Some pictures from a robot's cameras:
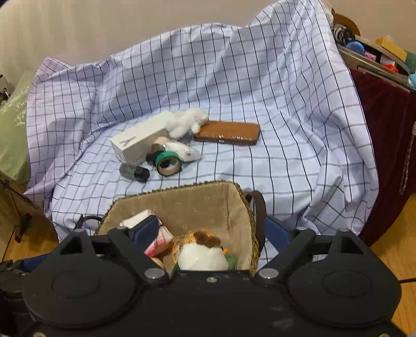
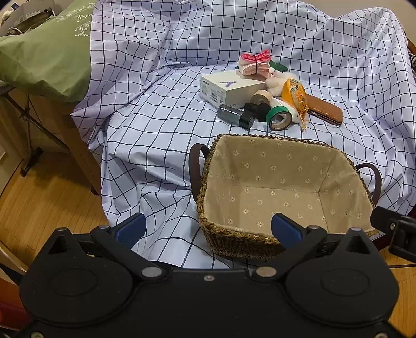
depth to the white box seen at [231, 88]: 371 mm
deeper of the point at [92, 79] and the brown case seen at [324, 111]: the brown case seen at [324, 111]
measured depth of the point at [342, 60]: 433 mm
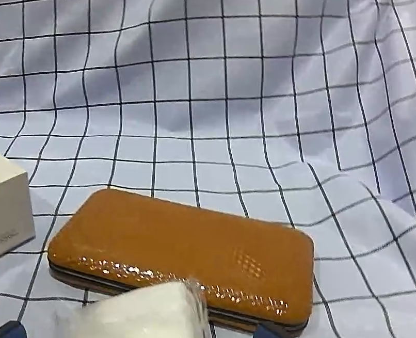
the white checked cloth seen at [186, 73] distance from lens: 368 mm
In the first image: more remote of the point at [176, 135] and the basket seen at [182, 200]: the point at [176, 135]
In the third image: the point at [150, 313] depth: 124 mm
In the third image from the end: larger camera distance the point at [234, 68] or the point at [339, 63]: the point at [234, 68]
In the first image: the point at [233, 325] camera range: 36 mm
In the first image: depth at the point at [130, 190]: 357 mm
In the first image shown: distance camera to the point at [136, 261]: 61 mm
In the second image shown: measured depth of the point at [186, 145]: 360 mm
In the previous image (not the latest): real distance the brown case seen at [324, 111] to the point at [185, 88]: 368 mm
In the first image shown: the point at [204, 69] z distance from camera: 574 mm
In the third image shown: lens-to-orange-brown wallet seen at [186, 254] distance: 213 mm
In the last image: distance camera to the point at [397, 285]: 223 mm
